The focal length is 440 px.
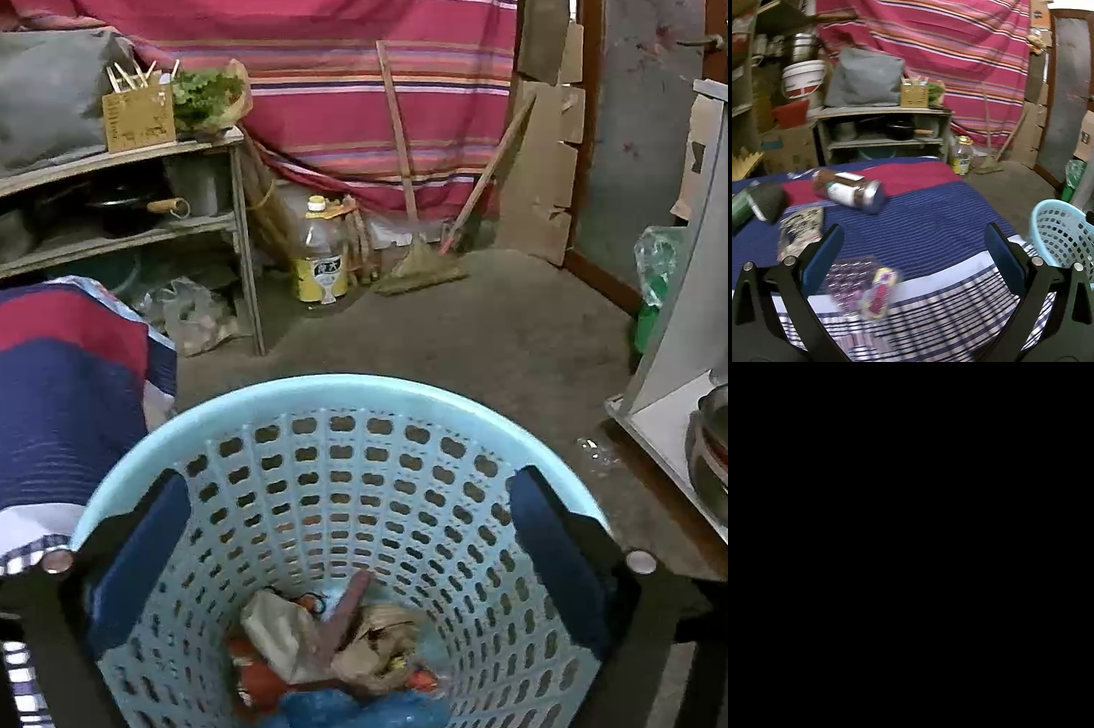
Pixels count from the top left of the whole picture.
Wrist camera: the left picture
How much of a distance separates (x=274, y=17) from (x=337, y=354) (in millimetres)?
979

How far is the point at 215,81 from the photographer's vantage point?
2.813 ft

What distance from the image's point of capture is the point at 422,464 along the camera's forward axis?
0.276 m

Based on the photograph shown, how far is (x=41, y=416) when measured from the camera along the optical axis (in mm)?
234

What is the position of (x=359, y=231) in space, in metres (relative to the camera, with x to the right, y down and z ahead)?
(-0.015, -0.407, 1.322)

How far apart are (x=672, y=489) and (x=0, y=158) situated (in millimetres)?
1729

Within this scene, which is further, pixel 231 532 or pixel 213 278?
pixel 213 278

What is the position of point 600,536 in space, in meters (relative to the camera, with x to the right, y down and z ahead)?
(0.050, 0.037, 0.079)

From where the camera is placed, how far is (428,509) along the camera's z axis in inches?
11.53

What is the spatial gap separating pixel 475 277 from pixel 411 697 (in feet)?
4.550

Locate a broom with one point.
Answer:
(417,263)

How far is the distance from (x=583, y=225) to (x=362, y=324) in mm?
924

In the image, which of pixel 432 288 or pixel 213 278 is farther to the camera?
pixel 432 288

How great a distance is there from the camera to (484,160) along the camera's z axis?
4.740 feet

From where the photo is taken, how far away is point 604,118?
1170mm

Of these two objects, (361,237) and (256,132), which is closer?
(256,132)

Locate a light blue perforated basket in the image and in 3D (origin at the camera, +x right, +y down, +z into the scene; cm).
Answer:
(345, 390), at (-1.1, 1.5, 26.0)

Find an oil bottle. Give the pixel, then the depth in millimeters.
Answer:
(320,263), 1187 millimeters

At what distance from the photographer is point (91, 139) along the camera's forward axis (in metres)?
0.731

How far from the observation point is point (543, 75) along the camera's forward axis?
1268mm
